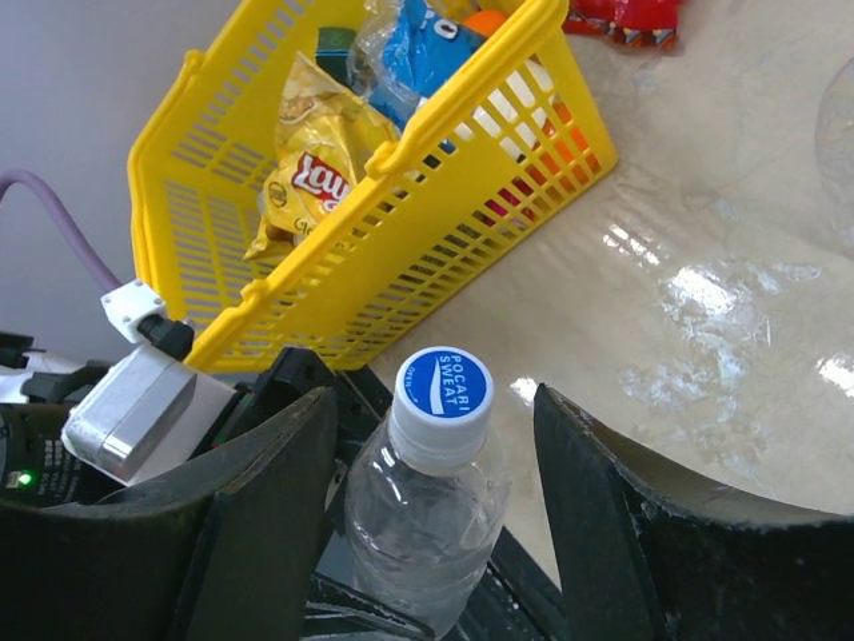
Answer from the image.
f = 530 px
Going 10 centimetres along the direction the fingers point: short of the yellow plastic lattice basket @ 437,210 still? True or false?
Answer:
true
Determine how far the end effector tips are from the bottle @ 402,510. Measure in centimeters. No need to be exact. Answer in a sentence.
Answer:
The straight-line distance between the gripper tips and the bottle @ 402,510 is 7 centimetres.
